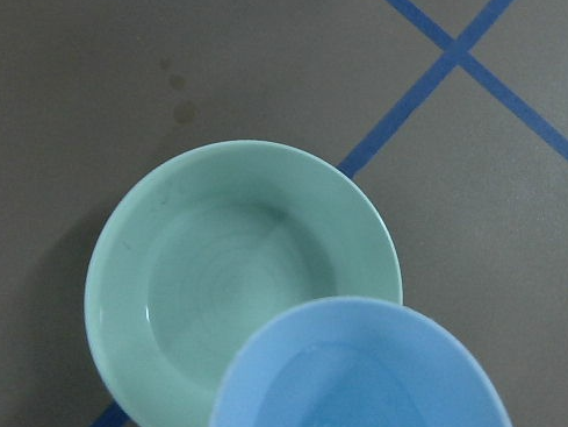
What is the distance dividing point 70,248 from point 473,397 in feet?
0.59

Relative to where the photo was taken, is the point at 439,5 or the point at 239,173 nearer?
the point at 239,173

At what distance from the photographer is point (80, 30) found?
26.6 centimetres

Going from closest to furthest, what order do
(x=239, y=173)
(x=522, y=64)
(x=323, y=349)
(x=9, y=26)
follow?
(x=323, y=349) → (x=239, y=173) → (x=9, y=26) → (x=522, y=64)

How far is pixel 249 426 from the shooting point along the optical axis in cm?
15.8

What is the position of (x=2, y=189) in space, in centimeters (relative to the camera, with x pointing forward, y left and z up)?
(24.8, 12.7, 1.1)

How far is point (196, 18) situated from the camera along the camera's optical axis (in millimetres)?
275

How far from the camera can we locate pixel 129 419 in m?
0.23

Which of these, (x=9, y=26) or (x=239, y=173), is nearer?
(x=239, y=173)

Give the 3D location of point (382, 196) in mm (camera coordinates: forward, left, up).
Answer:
(268, -50, 9)

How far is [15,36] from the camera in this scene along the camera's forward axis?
26.2 centimetres

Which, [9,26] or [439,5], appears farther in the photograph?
[439,5]

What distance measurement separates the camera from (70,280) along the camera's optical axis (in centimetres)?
24.3

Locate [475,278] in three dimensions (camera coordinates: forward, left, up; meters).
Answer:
(0.265, -0.096, -0.032)

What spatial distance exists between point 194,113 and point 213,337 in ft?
0.35

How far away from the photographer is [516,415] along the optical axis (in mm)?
255

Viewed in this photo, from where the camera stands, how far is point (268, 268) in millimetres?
250

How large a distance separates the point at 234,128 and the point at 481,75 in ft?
0.46

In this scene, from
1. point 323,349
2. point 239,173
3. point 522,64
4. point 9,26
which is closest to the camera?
point 323,349

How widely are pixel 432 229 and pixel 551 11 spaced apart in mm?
154

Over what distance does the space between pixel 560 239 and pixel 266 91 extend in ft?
0.56

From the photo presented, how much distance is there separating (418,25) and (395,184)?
0.09 m

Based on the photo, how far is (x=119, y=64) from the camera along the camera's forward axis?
0.870ft
